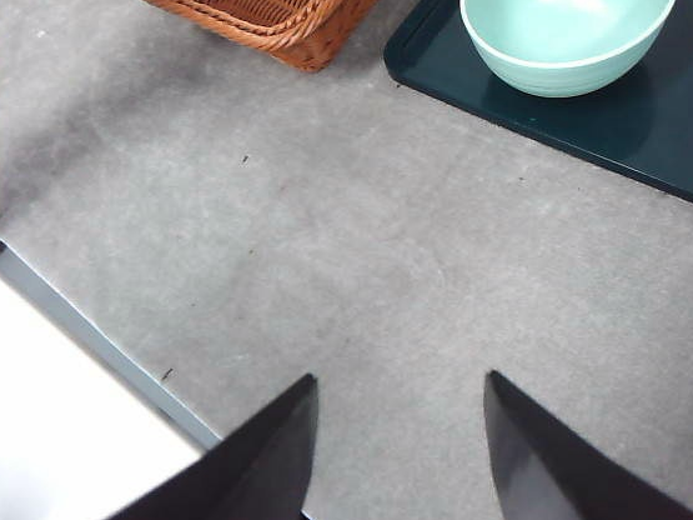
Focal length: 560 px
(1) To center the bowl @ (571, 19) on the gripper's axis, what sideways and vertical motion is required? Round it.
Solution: right by 4 inches, up by 3 inches
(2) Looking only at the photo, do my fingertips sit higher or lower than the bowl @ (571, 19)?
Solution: lower
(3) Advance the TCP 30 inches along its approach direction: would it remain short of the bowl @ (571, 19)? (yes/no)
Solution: no
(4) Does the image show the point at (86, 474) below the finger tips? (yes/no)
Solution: yes
